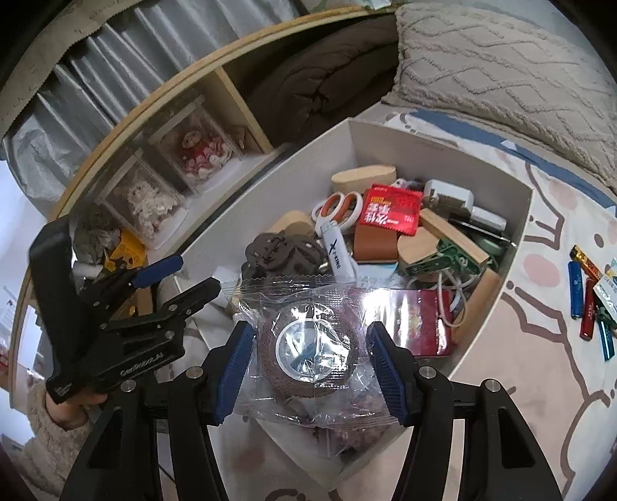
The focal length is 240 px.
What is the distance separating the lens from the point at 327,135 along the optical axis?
0.28 meters

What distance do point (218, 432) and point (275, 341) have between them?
0.715ft

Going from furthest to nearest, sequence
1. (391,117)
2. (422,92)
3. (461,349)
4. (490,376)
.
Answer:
1. (422,92)
2. (391,117)
3. (490,376)
4. (461,349)

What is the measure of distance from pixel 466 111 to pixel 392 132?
1.164ft

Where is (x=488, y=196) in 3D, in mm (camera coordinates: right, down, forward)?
(196, -77, 202)

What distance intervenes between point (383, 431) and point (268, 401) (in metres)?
0.09

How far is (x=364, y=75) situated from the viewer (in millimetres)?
426

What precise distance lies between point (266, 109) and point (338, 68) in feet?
0.61

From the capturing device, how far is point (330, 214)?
0.27 m

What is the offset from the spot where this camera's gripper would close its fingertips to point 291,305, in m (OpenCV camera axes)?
(-0.012, -0.015, 0.003)

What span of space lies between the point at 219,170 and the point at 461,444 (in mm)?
667

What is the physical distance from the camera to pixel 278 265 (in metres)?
0.20

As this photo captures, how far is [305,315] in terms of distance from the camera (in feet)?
0.42

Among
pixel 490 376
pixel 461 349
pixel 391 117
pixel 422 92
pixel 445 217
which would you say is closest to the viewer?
pixel 461 349

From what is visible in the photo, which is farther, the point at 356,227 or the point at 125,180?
the point at 125,180

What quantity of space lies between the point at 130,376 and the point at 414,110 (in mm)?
655

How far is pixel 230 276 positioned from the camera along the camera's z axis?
0.26 metres

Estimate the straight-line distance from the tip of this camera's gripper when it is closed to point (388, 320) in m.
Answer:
0.07

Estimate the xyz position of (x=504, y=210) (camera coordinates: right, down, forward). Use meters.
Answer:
(0.213, -0.060, 0.193)

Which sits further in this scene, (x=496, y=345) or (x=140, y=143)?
(x=140, y=143)

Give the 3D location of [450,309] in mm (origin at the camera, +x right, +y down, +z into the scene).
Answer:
(112, 34, 164)

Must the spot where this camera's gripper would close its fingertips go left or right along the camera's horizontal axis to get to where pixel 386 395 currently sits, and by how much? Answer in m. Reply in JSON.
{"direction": "right", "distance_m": 0.028}

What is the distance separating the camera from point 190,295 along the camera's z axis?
160 mm

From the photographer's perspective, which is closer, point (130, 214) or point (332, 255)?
point (332, 255)

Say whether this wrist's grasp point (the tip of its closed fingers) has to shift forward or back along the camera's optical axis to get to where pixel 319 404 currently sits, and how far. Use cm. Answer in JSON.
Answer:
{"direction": "back", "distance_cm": 2.1}

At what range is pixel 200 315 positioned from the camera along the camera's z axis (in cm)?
20.1

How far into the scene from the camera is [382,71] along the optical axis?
1.451 ft
